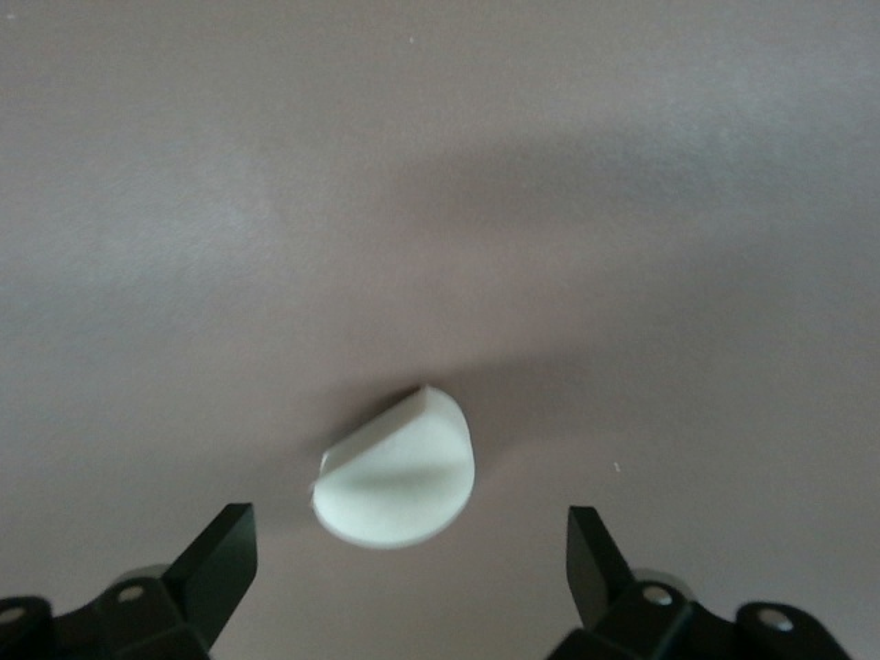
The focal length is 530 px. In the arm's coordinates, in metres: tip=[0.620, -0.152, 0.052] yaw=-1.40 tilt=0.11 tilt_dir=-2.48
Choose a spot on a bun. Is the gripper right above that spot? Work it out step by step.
Bun: at (395, 481)
Spot straight below the gripper: (411, 480)
Error right in the picture ≈ -0.006 m
Error up in the picture ≈ 0.000 m
Picture right, in the arm's axes = (cos(yaw), sin(yaw)) = (cos(-1.40), sin(-1.40)) = (0.170, -0.985)
Picture up, in the arm's axes = (-sin(yaw), cos(yaw)) = (0.985, 0.170)
Move = error right * picture right + error up * picture up = -0.006 * (0.170, -0.985) + 0.000 * (0.985, 0.170) = (-0.001, 0.006) m
Target = tip + move = (0.620, -0.152) + (-0.001, 0.006) = (0.619, -0.146) m
Length of the move = sqrt((-0.001)^2 + 0.006^2) = 0.006 m
Lined up (within 0.02 m)? 0.006 < 0.02, so yes
